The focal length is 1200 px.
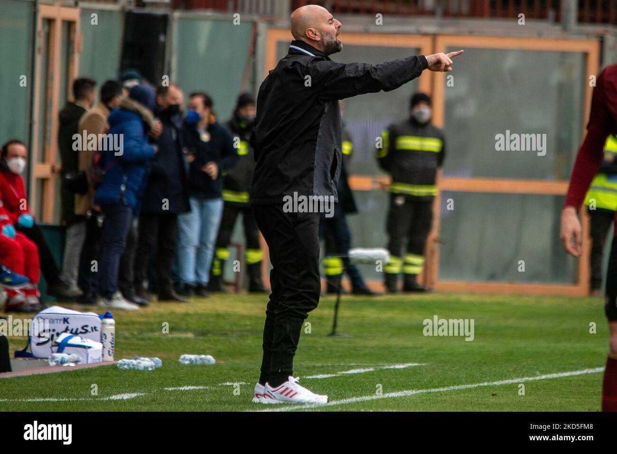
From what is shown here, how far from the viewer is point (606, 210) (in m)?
15.8

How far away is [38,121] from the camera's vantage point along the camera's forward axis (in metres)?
14.6

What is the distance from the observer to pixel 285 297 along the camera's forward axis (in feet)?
21.9

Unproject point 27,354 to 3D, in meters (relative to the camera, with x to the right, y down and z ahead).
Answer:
(-2.04, 0.92, 8.74)

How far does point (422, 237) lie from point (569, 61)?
3438 mm

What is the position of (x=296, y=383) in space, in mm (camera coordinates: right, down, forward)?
(-65, 870, 6680)

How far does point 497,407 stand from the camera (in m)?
6.70

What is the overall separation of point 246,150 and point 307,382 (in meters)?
7.69

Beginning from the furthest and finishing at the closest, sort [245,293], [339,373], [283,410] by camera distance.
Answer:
[245,293] → [339,373] → [283,410]

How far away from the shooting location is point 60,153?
42.8 ft

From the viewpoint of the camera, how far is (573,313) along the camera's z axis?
544 inches

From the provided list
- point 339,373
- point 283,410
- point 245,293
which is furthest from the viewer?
point 245,293

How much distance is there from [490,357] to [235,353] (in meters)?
2.02

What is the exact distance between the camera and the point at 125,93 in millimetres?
12844

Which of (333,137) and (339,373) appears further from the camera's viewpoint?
(339,373)

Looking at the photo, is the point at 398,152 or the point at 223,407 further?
the point at 398,152

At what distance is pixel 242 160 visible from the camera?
1502 centimetres

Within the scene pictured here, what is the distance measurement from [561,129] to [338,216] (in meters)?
3.93

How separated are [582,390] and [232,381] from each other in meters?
2.23

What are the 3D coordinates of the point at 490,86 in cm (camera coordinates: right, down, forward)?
(257, -199, 1706)

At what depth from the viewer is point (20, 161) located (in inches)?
478

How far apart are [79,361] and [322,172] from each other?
286cm
